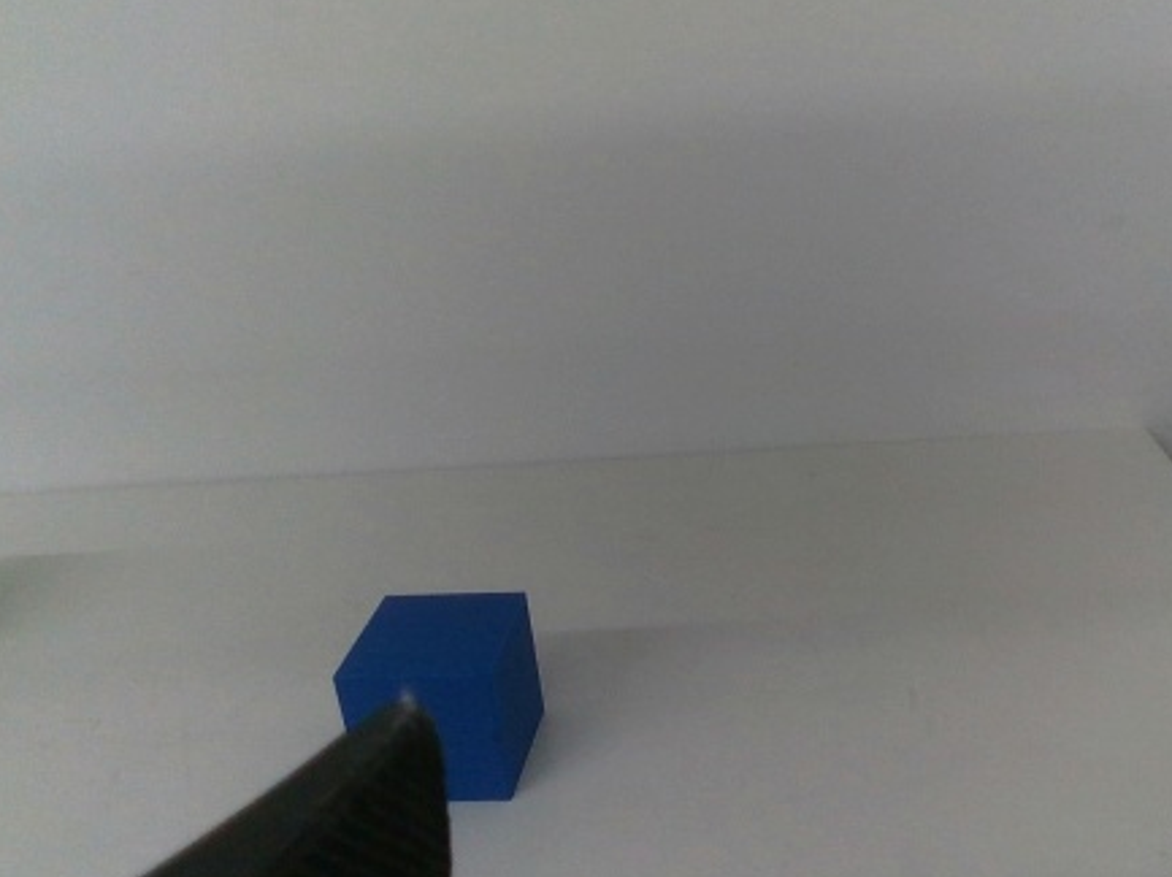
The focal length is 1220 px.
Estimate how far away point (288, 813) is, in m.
0.092
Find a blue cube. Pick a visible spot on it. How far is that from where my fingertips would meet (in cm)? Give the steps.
Where the fingertips would meet: pixel (821, 792), depth ~ 11.9 cm
Blue cube: pixel (442, 648), depth ~ 39.9 cm
Ahead = object depth - fingertip depth = 39.9 - 11.9 = 28.0 cm
Right of the fingertips ~ -10.8 cm
Down from the fingertips ~ 2.8 cm
Straight-line distance = sqrt(ahead**2 + right**2 + down**2) = sqrt(28.0**2 + (-10.8)**2 + 2.8**2) = 30.1 cm
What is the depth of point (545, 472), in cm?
64.6
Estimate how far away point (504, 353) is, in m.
0.644
